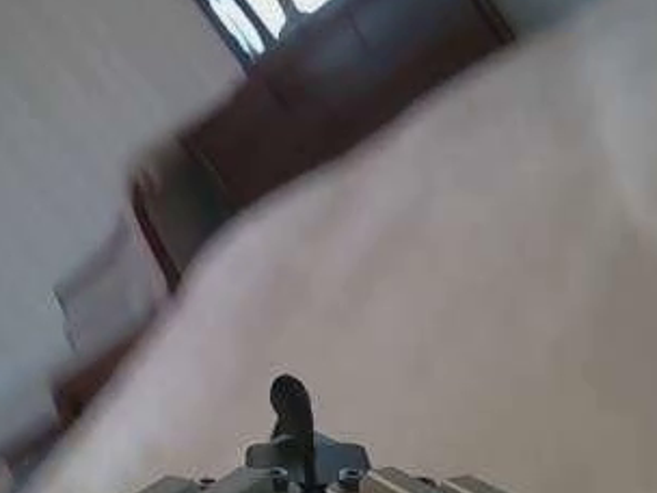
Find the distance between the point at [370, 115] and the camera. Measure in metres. 2.96
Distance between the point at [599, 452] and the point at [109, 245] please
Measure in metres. 3.66
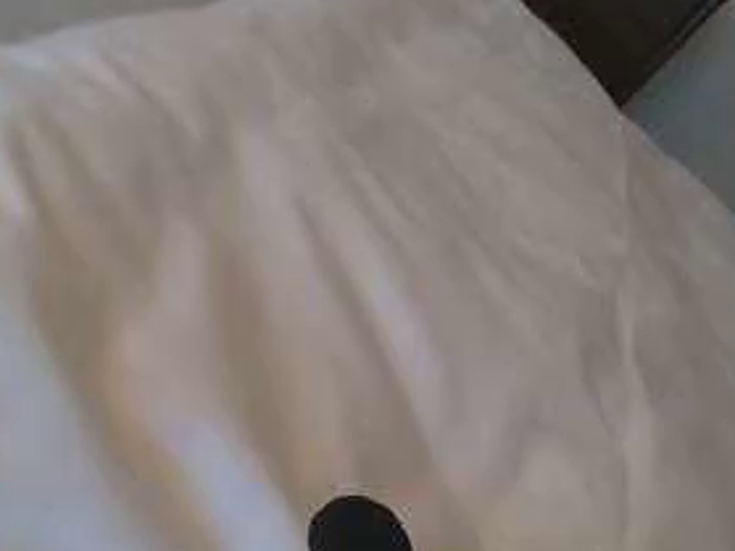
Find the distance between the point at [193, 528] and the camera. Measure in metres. 0.23
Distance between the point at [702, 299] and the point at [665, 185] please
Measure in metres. 0.32
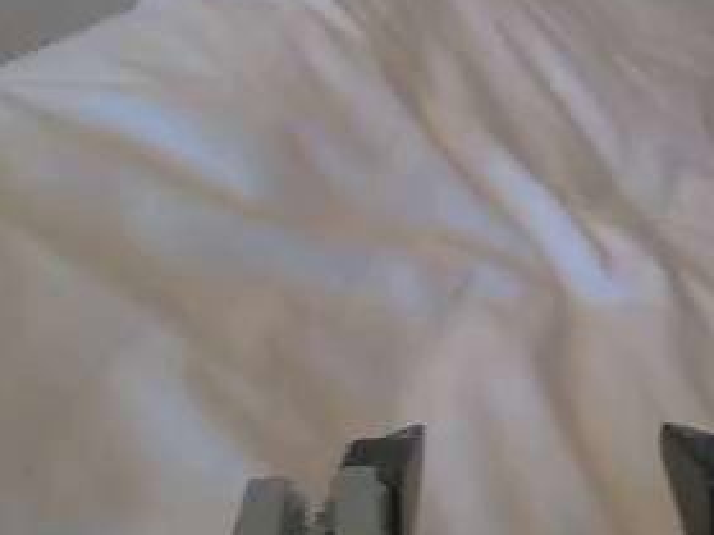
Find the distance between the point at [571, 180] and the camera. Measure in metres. 0.46
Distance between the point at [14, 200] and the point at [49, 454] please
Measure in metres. 0.07
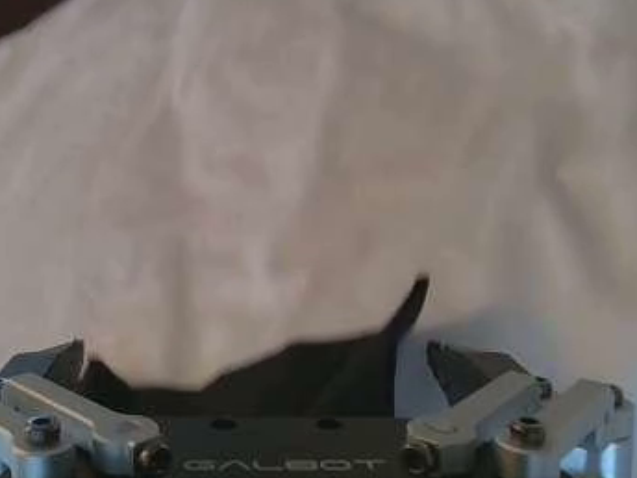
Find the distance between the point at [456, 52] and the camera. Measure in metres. 0.43
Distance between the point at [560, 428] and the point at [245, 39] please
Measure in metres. 0.52
